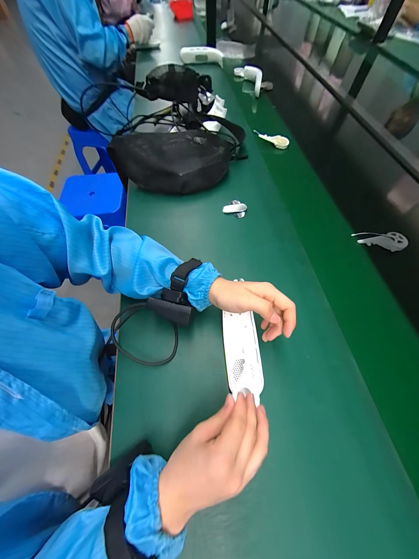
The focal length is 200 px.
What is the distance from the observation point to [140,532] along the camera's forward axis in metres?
0.187

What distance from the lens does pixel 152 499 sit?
7.95 inches

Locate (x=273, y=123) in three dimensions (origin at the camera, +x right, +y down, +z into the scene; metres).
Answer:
(0.263, -0.639, 0.835)

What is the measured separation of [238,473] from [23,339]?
0.243 metres

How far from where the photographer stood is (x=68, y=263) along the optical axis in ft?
0.905

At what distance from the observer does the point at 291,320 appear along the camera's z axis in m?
0.261

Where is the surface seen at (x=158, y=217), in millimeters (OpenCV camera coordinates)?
(-127, -154, 510)

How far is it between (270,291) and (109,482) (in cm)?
30.2

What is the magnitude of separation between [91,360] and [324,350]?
40.0 centimetres

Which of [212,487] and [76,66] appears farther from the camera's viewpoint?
[76,66]

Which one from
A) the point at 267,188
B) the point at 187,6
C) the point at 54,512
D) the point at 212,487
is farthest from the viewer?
the point at 187,6

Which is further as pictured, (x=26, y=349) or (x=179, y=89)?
(x=179, y=89)

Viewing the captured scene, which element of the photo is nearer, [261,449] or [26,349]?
[26,349]

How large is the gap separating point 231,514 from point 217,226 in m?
0.480

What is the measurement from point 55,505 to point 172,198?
0.566 meters

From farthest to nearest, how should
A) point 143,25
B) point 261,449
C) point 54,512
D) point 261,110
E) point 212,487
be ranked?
point 143,25 → point 261,110 → point 54,512 → point 261,449 → point 212,487

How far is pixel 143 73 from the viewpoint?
0.954 m

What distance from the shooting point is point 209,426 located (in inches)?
8.98

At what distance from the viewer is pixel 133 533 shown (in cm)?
18.4

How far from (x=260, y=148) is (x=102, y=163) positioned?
1.394 meters

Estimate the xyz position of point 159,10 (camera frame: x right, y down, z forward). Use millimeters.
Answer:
(-341, -1833, 1388)

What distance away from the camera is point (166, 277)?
30.7 cm

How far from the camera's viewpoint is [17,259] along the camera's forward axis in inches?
8.44
